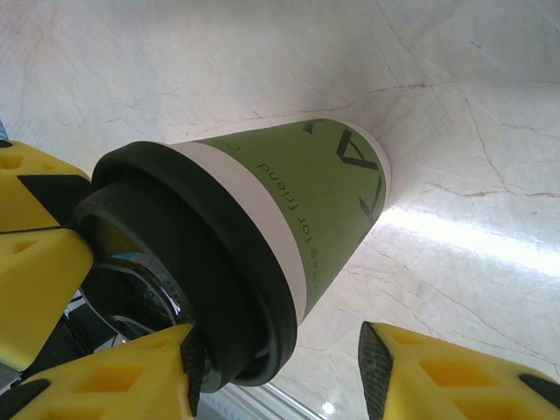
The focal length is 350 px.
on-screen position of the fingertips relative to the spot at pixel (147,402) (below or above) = above
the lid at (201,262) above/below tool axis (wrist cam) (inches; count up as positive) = +0.9
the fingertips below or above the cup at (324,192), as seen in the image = below
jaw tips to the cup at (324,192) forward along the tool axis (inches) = 1.5
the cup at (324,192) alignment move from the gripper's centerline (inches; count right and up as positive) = (+0.6, +1.1)
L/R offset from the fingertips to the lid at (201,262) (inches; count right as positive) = -0.8
